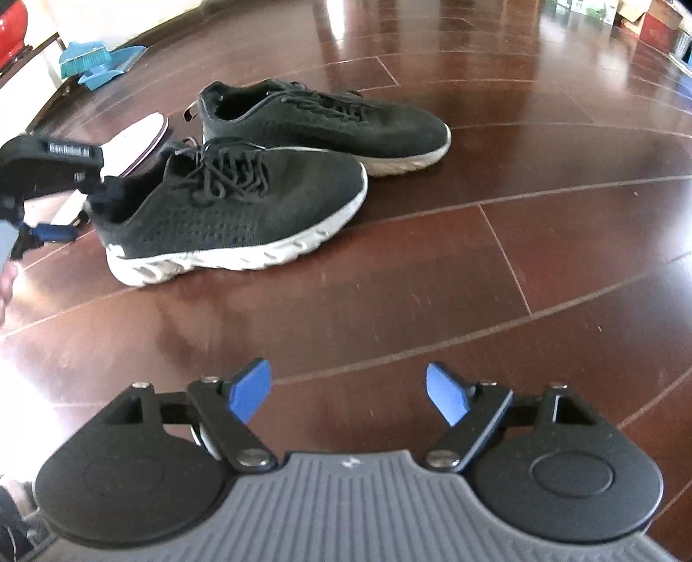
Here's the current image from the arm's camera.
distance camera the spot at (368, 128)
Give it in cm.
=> 28.5
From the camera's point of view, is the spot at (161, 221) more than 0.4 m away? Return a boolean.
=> false
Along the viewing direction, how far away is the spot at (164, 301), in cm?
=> 29.6
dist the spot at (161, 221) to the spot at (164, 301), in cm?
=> 9.6
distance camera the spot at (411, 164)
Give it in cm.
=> 30.2
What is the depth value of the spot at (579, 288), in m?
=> 0.254
